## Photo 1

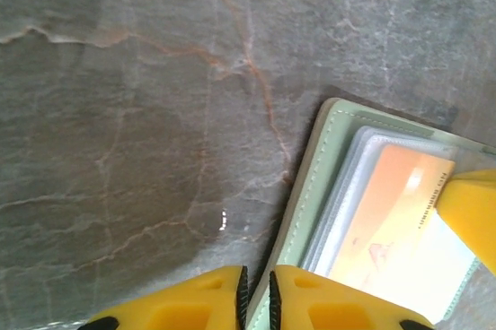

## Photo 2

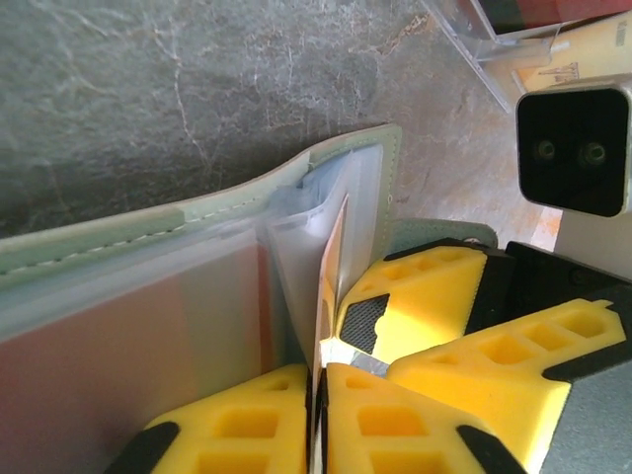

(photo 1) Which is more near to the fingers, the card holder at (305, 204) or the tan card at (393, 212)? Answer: the card holder
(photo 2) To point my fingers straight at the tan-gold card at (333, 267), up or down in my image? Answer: up
